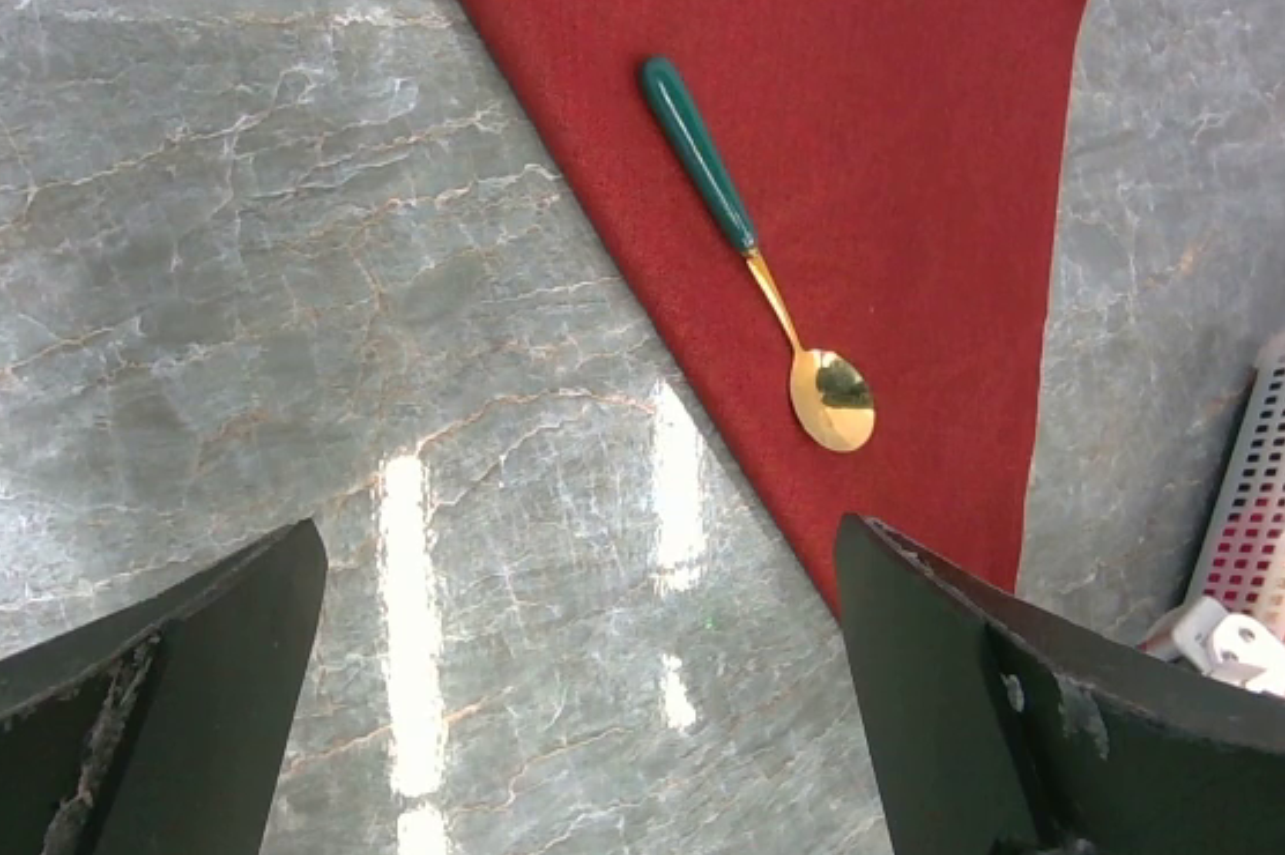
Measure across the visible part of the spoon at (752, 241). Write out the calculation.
Physical size ~ 18.4 cm
Endpoints: (661, 59), (856, 450)
Size in pixels = sqrt((856 - 661)**2 + (450 - 59)**2) = 437 px
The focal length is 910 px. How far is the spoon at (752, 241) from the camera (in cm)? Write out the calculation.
Depth = focal length * physical size / size in pixels = 910 * 18.4 / 437 = 38.3 cm
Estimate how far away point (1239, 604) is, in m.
0.532
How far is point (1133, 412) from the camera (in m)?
0.537
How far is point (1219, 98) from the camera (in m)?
0.567
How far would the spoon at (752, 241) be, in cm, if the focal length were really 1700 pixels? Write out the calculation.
Depth = focal length * physical size / size in pixels = 1700 * 18.4 / 437 = 71.6 cm
